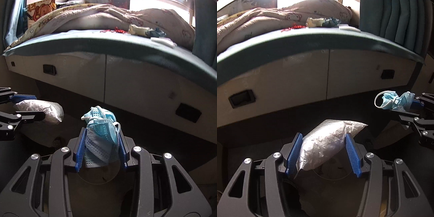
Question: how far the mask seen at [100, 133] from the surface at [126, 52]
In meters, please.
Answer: ~0.142 meters.

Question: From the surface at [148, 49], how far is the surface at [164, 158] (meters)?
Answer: ~0.163 meters.

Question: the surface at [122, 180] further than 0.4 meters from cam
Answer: Yes.

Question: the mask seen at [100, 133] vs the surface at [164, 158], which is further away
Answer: The mask seen at [100, 133].

